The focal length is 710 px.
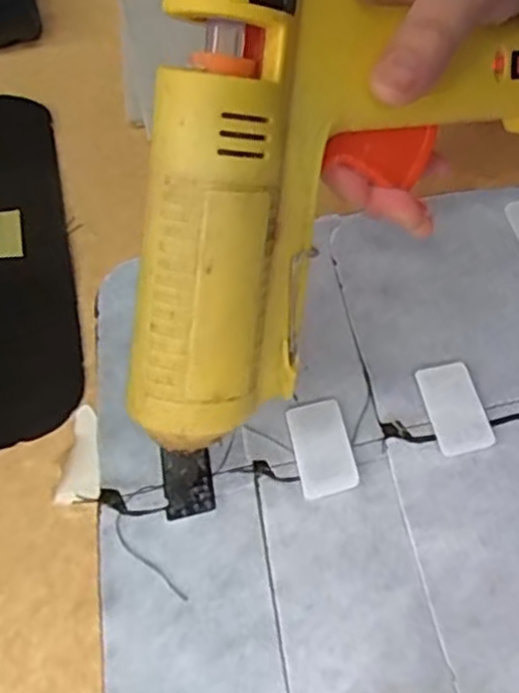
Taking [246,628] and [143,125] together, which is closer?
[246,628]

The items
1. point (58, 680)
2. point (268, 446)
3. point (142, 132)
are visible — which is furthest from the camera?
point (142, 132)

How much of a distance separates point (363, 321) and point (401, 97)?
9.9cm

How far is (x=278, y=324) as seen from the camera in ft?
0.745

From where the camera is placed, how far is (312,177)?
217mm

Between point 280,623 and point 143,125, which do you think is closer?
point 280,623

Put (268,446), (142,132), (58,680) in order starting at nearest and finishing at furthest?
(58,680) < (268,446) < (142,132)

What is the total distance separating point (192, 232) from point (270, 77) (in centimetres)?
5.0

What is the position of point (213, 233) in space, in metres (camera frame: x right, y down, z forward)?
(-0.013, -0.032, 0.197)

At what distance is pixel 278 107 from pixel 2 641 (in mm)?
177

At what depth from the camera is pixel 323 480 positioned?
0.244m

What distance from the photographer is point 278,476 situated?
0.251m

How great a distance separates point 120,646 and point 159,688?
0.016 m

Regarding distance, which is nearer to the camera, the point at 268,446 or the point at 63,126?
the point at 268,446

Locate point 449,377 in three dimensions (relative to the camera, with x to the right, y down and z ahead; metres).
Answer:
(0.068, 0.010, 0.255)

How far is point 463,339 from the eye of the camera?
0.872ft

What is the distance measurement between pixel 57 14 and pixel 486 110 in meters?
0.287

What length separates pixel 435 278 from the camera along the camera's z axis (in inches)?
11.21

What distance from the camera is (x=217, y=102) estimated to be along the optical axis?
0.189 m

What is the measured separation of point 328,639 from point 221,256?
0.117 metres

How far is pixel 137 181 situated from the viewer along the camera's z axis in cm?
33.5

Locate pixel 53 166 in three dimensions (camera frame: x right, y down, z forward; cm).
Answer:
(-10.1, -9.1, 35.3)

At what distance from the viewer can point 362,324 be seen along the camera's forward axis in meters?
0.277
